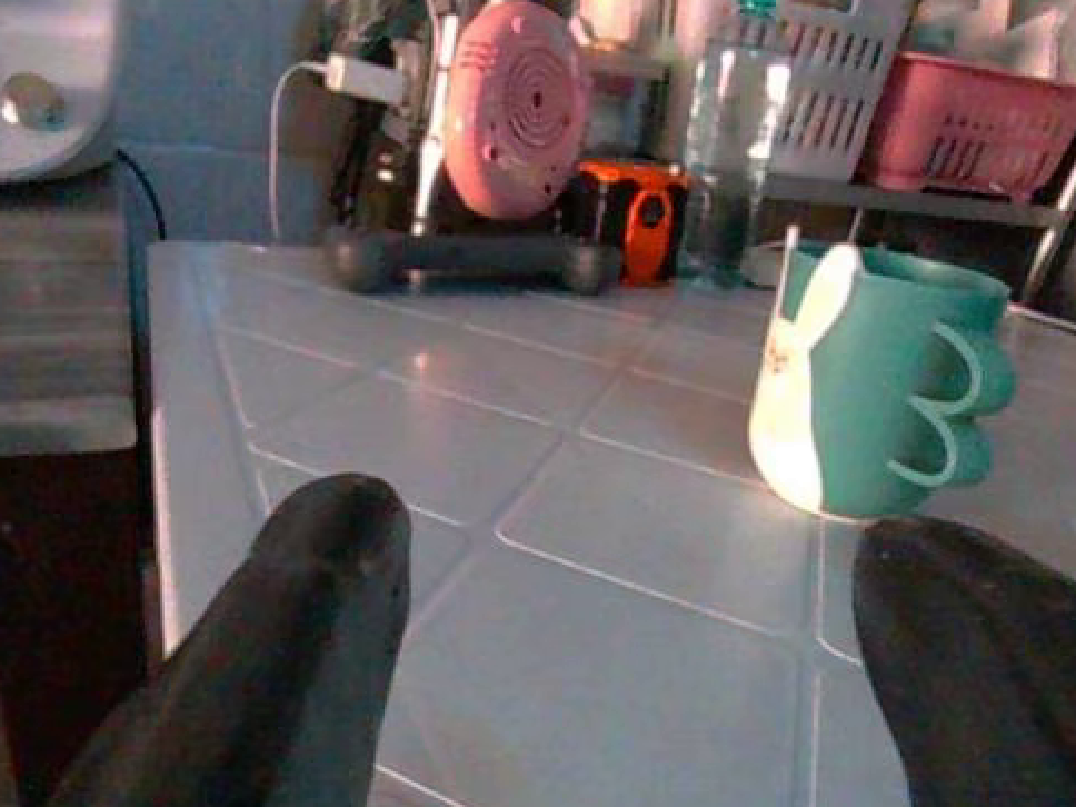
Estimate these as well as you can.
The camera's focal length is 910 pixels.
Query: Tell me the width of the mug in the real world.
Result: 3.5 inches
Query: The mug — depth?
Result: 12.3 inches
